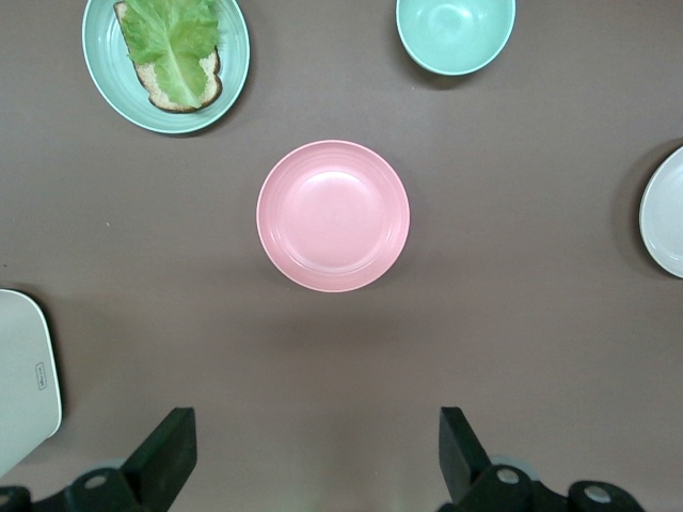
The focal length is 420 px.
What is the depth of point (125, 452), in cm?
63.1
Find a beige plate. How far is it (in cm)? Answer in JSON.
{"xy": [666, 213], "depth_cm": 55.0}
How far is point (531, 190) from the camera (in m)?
0.555
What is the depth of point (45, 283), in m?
0.578
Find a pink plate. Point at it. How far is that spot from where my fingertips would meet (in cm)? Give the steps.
Where the fingertips would meet: at (318, 416), depth ≈ 16.4 cm
Pink plate: at (332, 216), depth ≈ 55.9 cm
Forward = object depth - fingertip depth = 55.9 - 16.4 = 39.5 cm
Right of the fingertips ≈ -0.6 cm
Down from the fingertips ≈ -12.2 cm
Total distance = sqrt(forward^2 + right^2 + down^2) = sqrt(39.5^2 + (-0.6)^2 + (-12.2)^2) = 41.3 cm
